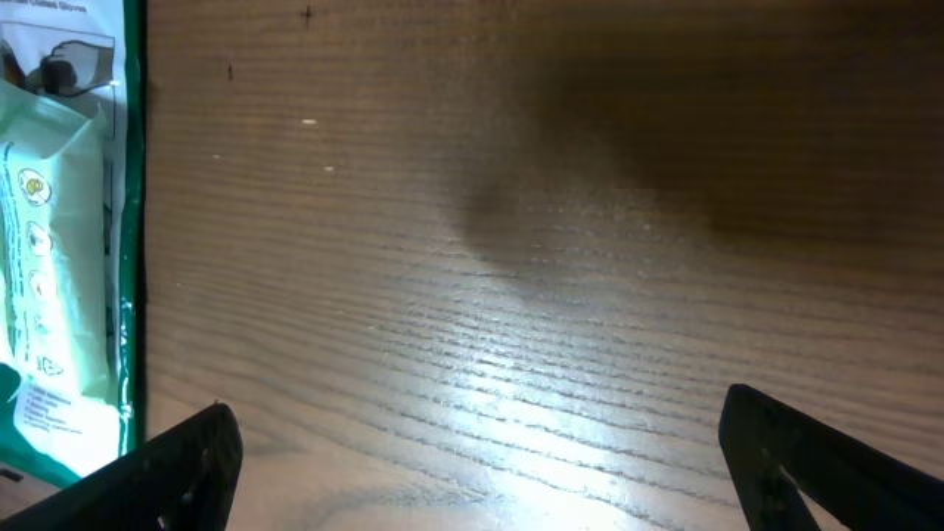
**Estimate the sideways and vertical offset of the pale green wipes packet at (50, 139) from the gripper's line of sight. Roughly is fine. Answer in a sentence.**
To center the pale green wipes packet on the tool axis, the gripper moves 15 cm left and 4 cm up.

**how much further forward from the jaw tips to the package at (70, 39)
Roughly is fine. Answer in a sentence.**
Measured along the approach axis, the fingertips are short of the package at (70, 39) by 13 cm.

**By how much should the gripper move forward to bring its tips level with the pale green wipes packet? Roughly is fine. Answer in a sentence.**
The forward distance from the fingertips along the approach axis to the pale green wipes packet is 10 cm.

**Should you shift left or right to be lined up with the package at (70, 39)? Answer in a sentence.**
To center on the package at (70, 39), the arm must translate left.

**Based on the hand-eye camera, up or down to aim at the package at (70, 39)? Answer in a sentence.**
To point right at the package at (70, 39), the image-frame shift for the gripper is up.

